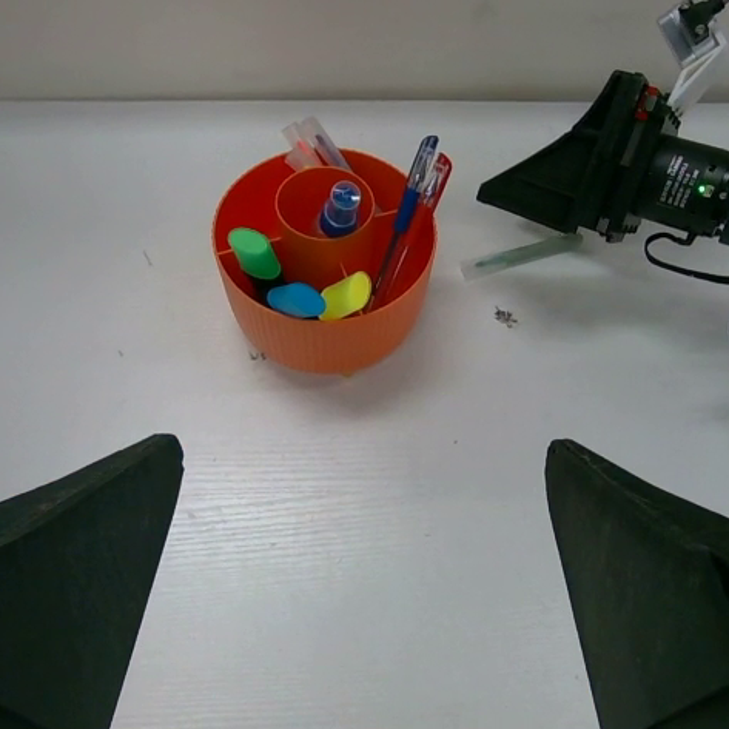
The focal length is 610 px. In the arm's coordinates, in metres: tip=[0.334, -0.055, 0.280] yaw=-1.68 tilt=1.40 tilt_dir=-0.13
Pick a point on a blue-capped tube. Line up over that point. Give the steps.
Blue-capped tube: pixel (344, 205)
Going straight down, the gripper lands at: (340, 614)
Error right in the image: about -0.008 m
Error up in the image: about 0.189 m
Image right, in the arm's axes = (cos(yaw), sin(yaw)) = (cos(-1.68), sin(-1.68)) = (-0.109, -0.994)
Image up, in the arm's axes = (-sin(yaw), cos(yaw)) = (0.994, -0.109)
Move = error right * image right + error up * image up = -0.008 * (-0.109, -0.994) + 0.189 * (0.994, -0.109) = (0.189, -0.013) m
Goal = tip + move = (0.334, -0.055) + (0.189, -0.013) = (0.523, -0.068) m
Length of the move = sqrt(0.189^2 + (-0.013)^2) = 0.189 m
Lined up to begin with (within 0.02 m)? 0.189 >= 0.02, so no
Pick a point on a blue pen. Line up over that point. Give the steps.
Blue pen: pixel (418, 185)
Going straight down, the gripper lands at: (340, 614)
Error right in the image: about 0.040 m
Error up in the image: about 0.250 m
Image right, in the arm's axes = (cos(yaw), sin(yaw)) = (cos(-1.68), sin(-1.68)) = (-0.109, -0.994)
Image up, in the arm's axes = (-sin(yaw), cos(yaw)) = (0.994, -0.109)
Move = error right * image right + error up * image up = 0.040 * (-0.109, -0.994) + 0.250 * (0.994, -0.109) = (0.244, -0.067) m
Goal = tip + move = (0.334, -0.055) + (0.244, -0.067) = (0.578, -0.122) m
Length of the move = sqrt(0.244^2 + (-0.067)^2) = 0.253 m
Lined up to begin with (within 0.02 m)? 0.253 >= 0.02, so no
